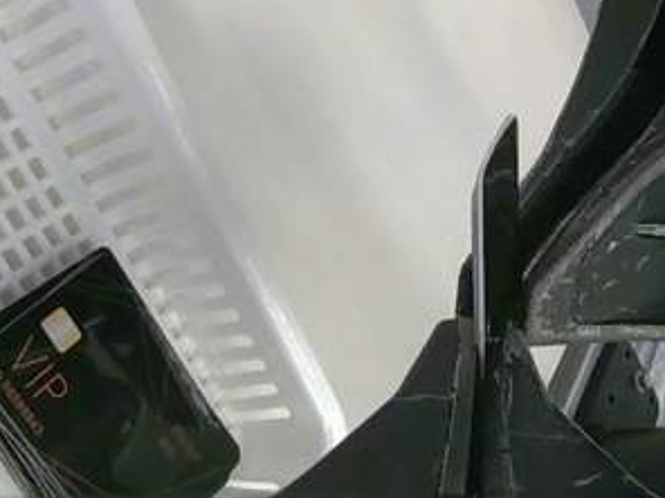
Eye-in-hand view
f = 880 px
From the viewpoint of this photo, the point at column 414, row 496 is 3.1 inches away.
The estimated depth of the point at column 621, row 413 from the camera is 20.4 inches.
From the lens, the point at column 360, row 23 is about 15.9 inches away.
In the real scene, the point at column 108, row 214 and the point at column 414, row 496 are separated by 9.0 inches, point to point.
